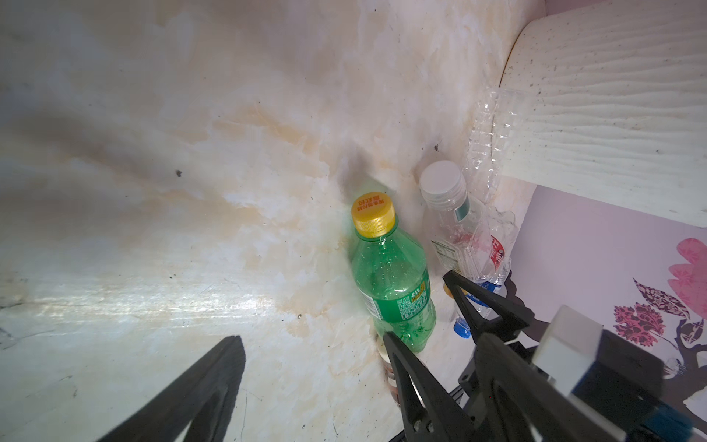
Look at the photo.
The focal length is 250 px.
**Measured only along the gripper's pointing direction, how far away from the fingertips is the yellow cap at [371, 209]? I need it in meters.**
I'd say 0.087 m.

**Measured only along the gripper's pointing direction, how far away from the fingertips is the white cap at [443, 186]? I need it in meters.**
I'd say 0.146 m.

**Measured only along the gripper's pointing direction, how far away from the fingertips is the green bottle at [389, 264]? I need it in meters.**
I'd say 0.087 m.

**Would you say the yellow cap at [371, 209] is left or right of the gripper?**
Confirmed: right.

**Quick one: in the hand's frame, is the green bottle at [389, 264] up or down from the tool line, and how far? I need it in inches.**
Move the gripper 1.1 in down.

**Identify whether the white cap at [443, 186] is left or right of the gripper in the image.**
Right, no doubt.

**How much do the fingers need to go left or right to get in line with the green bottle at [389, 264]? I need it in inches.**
1.0 in to the right.

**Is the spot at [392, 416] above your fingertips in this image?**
No.

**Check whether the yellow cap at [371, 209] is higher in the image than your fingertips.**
Yes.

